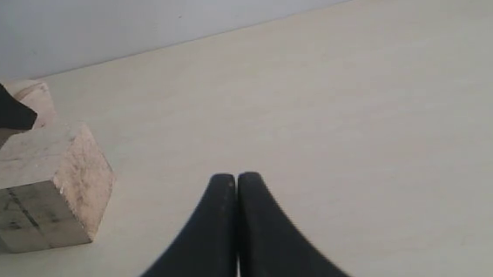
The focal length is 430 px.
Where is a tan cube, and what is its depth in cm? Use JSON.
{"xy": [42, 193], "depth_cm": 35.1}
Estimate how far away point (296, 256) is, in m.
0.08
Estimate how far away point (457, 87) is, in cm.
43.4
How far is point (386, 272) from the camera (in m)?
0.29
